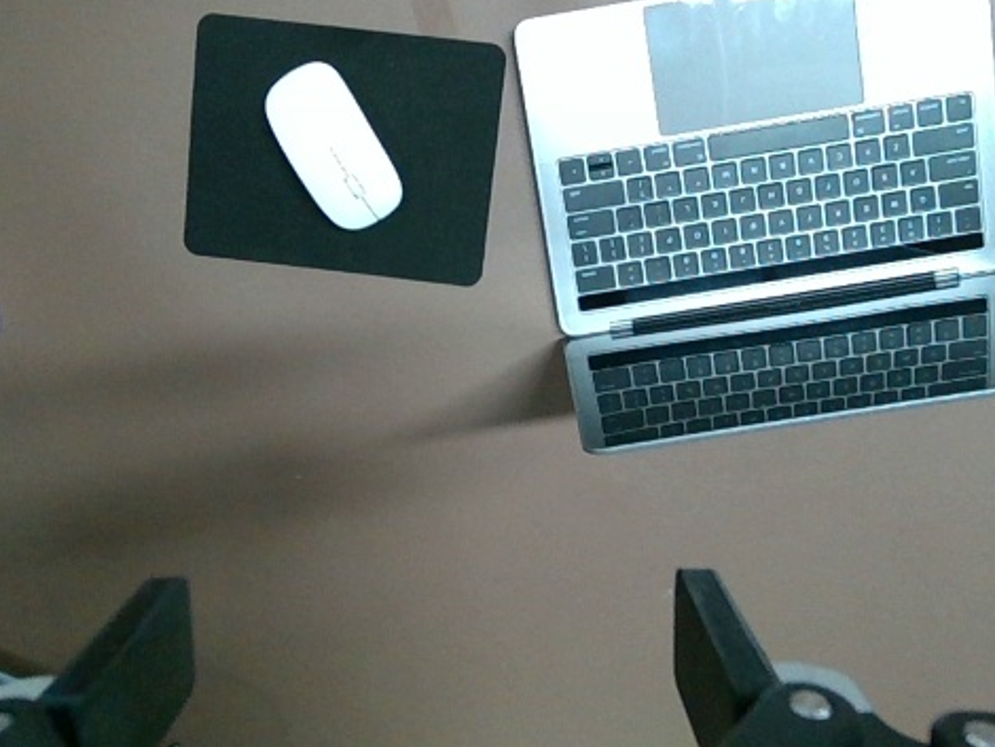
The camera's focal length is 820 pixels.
Exercise: find the lateral displacement from the fingertips to the silver laptop at pixel (758, 147). Round it. Spell it out. eighteen centimetres right
How far ahead of the fingertips, along the approach axis, is the silver laptop at pixel (758, 147)? Round it. Spell it out. thirty-eight centimetres
